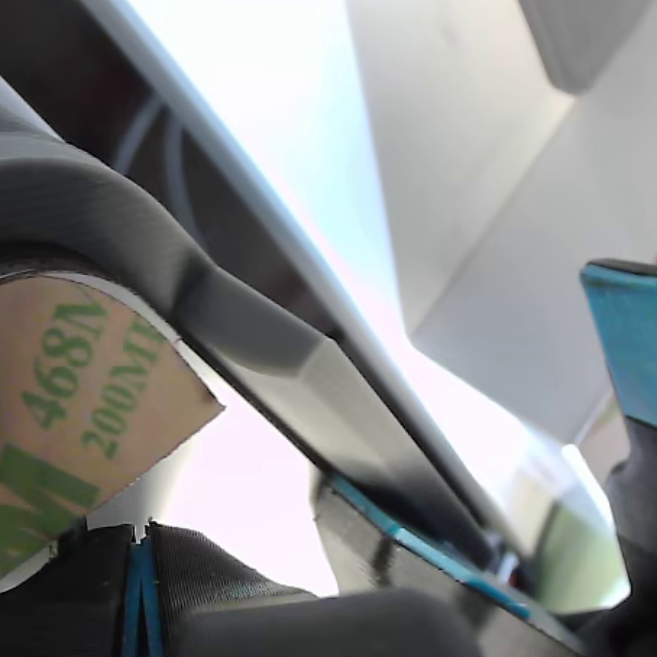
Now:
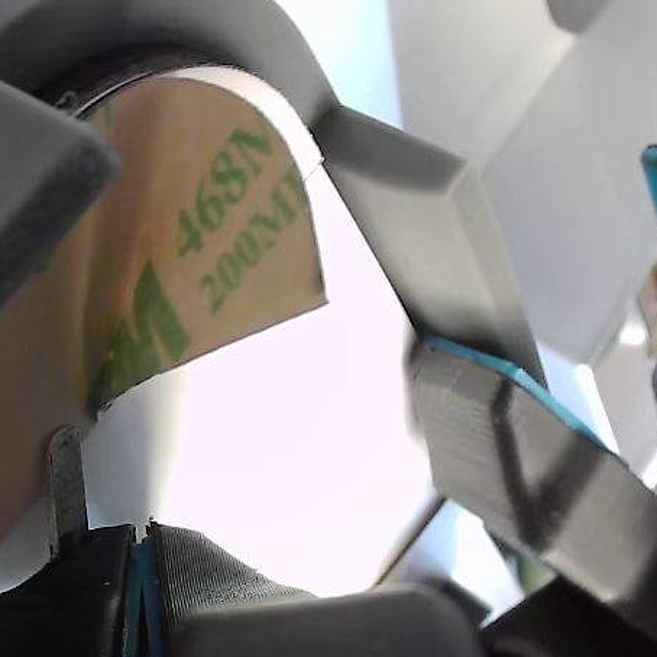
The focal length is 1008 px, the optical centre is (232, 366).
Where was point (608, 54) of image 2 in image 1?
[610, 115]
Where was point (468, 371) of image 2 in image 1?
[358, 523]
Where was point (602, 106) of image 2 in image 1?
[601, 171]
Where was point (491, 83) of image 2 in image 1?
[483, 152]
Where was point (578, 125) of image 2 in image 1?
[575, 192]
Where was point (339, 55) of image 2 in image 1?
[312, 139]
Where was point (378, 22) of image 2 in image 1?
[354, 101]
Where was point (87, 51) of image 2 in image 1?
out of view
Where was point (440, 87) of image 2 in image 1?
[426, 162]
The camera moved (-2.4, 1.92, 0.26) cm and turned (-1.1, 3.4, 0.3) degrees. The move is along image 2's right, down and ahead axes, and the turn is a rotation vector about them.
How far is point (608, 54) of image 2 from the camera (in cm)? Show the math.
Match in image 1: (610, 115)
Lens distortion: too large to triangulate
Estimated depth ≈ 34.0 cm
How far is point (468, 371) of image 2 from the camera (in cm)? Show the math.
Match in image 1: (358, 523)
Lens distortion: too large to triangulate
Estimated depth ≈ 14.1 cm
